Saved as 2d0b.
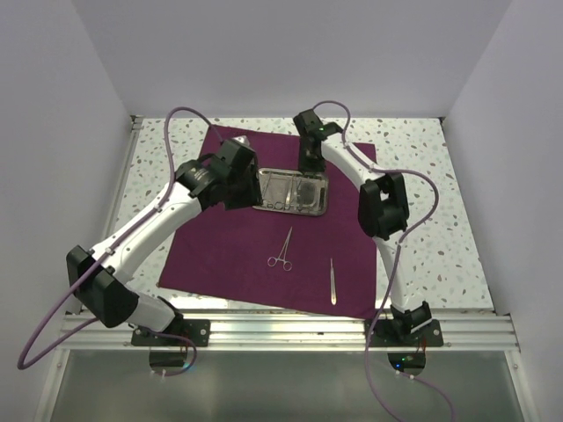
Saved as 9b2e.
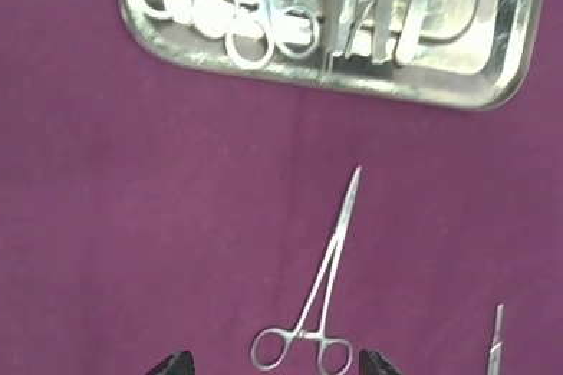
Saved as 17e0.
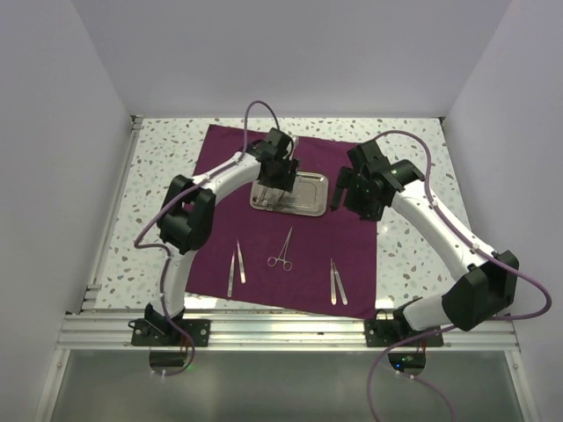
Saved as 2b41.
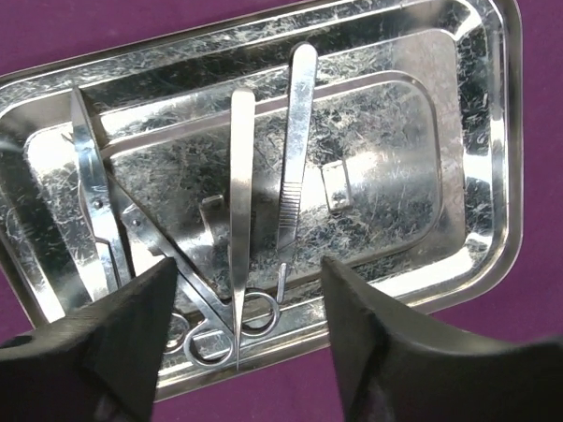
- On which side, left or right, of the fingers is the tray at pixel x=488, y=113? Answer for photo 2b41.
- Confirmed: right.
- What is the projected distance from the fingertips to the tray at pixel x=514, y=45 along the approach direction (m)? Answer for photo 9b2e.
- Around 0.260 metres forward.
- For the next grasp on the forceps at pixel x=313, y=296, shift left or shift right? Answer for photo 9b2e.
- I'd say right.
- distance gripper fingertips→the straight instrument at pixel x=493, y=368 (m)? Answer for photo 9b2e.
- approx 0.313 metres
